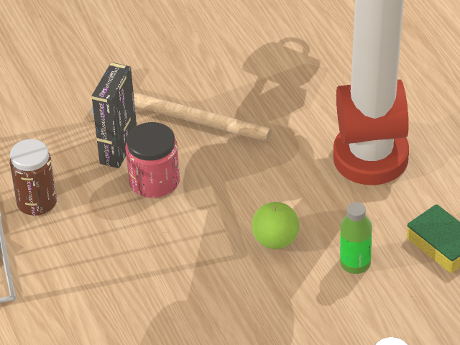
How far is the box at (113, 113) from where the picture was taken?
(A) 0.3 m
(B) 0.7 m
(C) 1.5 m
(D) 3.3 m

D

Taking 2.2 m as the threshold, is the point at (115, 131) beyond it from the camera?
(A) No
(B) Yes

B

What's the camera's distance to the point at (244, 56)?
(A) 1.2 m
(B) 2.1 m
(C) 3.5 m

C

camera to the sponge at (437, 236) distance pls
(A) 1.2 m
(B) 3.2 m
(C) 2.0 m
(D) 0.8 m

B

